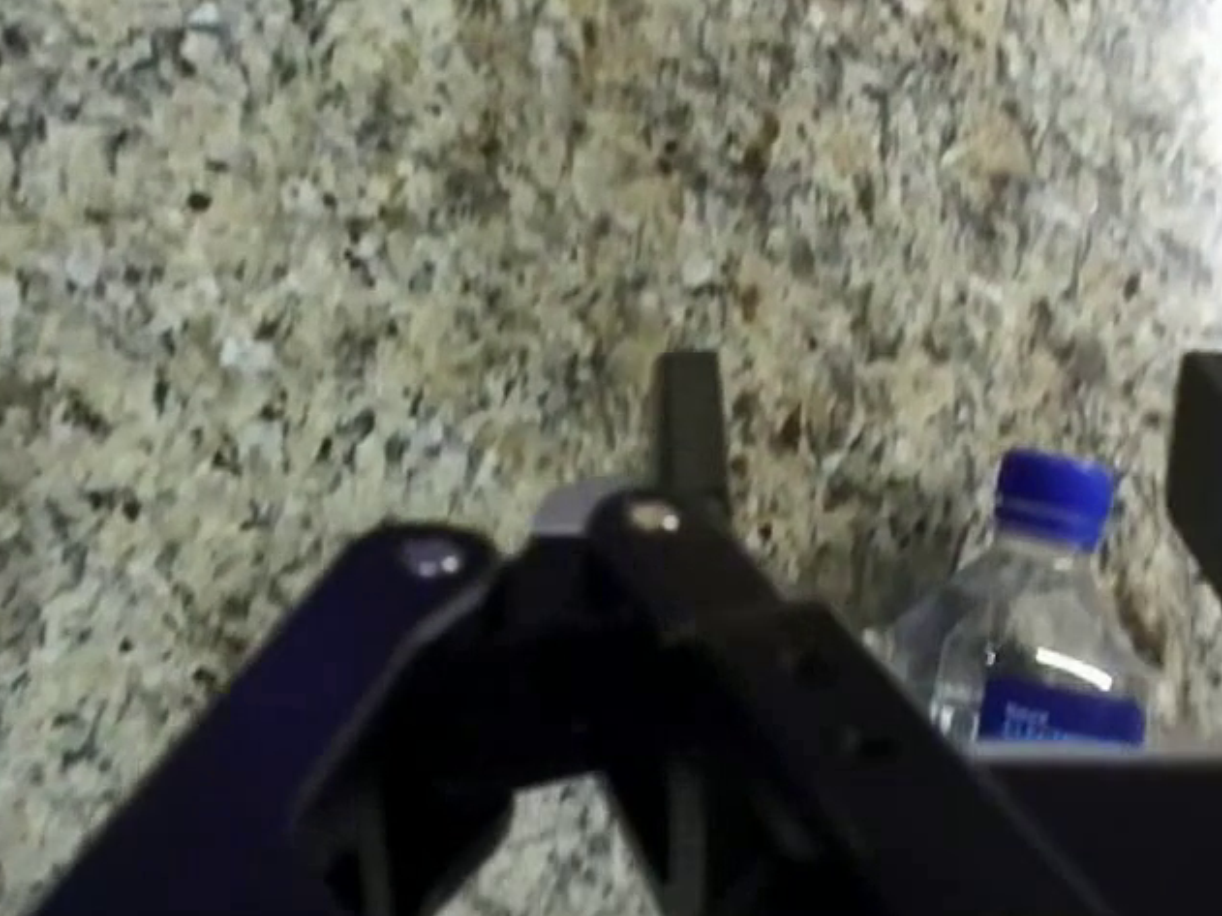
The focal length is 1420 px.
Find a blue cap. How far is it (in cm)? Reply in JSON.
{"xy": [1052, 487], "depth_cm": 37.8}
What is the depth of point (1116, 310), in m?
0.438
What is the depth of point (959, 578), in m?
0.387
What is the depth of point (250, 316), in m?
0.363
